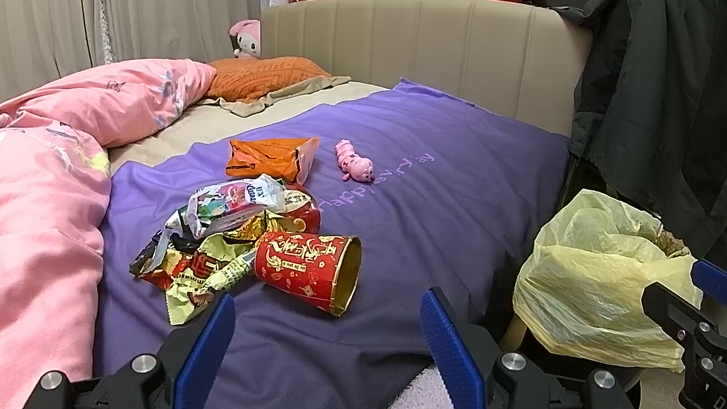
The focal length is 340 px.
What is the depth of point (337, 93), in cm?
103.8
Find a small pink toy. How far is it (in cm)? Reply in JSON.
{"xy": [354, 161], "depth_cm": 52.4}
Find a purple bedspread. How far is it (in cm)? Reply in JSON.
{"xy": [385, 214], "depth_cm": 43.9}
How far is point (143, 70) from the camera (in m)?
0.794
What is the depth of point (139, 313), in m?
0.298
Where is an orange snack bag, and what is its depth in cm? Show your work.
Location: (271, 156)
Endpoints: (230, 150), (312, 163)
Apparent span = √((312 - 230)² + (163 - 150)²) = 83 px
Real span ≈ 13.3 cm
Depth = focal length × real span / apparent span = 340 × 13.3 / 83 = 54.5 cm
